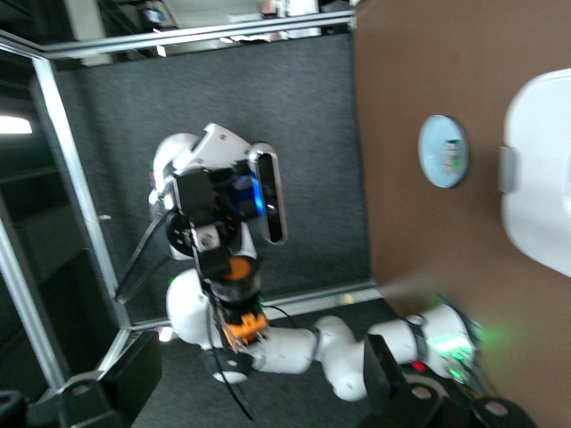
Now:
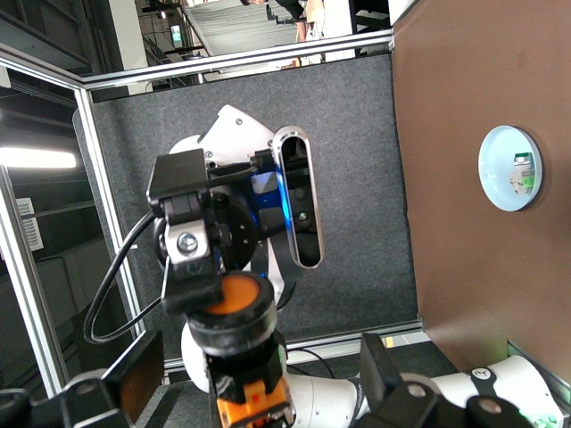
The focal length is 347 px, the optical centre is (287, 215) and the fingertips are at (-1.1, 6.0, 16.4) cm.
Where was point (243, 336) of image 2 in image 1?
[243, 290]
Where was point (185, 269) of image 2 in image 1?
[206, 255]
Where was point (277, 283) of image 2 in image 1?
[251, 253]
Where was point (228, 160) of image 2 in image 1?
[215, 165]
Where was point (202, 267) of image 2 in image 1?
[216, 253]
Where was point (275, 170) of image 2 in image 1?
[250, 174]
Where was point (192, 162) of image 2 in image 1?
[203, 185]
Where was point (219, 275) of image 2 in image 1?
[227, 258]
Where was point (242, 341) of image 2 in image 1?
[242, 293]
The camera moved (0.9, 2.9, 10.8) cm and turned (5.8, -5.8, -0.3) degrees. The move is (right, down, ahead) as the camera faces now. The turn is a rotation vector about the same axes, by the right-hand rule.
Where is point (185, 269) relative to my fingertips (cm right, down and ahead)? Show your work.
In image 1: (206, 255)
Lens distortion: small
With the camera's turn undone = (206, 255) rotated by (-5.8, 5.8, 0.3) degrees = (241, 290)
Parallax in x = 241 - 185 = 56 px
Pixels from centre = 241 - 287 = -46 px
Depth = (focal length * move right - pixels from centre * move ahead) / parallax = (347 * 0.9 - (-46) * 10.8) / 56 = (312.3 - (-496.8)) / 56 = 809.1 / 56 = 14.4 cm
Right of the camera = (x - centre x) * depth / focal length = (185 - 287) * 14.4 / 347 = -4.2 cm
Down from the camera = (y - centre y) * depth / focal length = (269 - 215) * 14.4 / 347 = 2.2 cm
From the fingertips = (right, down, depth) - fingertips = (-4.2, 2.2, 14.4) - (-1.1, 6.0, 16.4) = (-3.1, -3.8, -2.0) cm
Between the fingers? no
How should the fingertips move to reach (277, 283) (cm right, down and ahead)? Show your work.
In image 1: (251, 253)
Lens distortion: small
With the camera's turn undone = (251, 253) rotated by (-5.8, 5.8, 0.3) degrees = (286, 289)
Parallax in x = 286 - 277 = 9 px, too small to triangulate
Depth by eye ~ 33.0 cm
Right of the camera = (x - centre x) * depth / focal length = (277 - 287) * 33.0 / 347 = -1.0 cm
Down from the camera = (y - centre y) * depth / focal length = (283 - 215) * 33.0 / 347 = 6.5 cm
From the fingertips = (right, down, depth) - fingertips = (-1.0, 6.5, 33.0) - (-1.1, 6.0, 16.4) = (0.1, 0.5, 16.6) cm
Between the fingers? no
